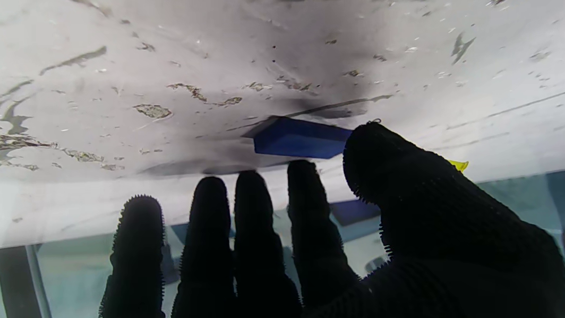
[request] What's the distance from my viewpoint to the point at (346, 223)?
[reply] The camera is 54.2 cm from the point at (346, 223).
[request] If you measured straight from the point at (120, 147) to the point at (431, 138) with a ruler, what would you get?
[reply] I get 14.4 cm.
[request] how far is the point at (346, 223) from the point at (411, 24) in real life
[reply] They're about 50.9 cm apart.
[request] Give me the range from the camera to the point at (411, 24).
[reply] Looks like 6.5 cm.
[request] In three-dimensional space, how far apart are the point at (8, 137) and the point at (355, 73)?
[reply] Looks like 9.7 cm.
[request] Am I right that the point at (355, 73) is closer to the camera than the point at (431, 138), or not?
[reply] Yep.
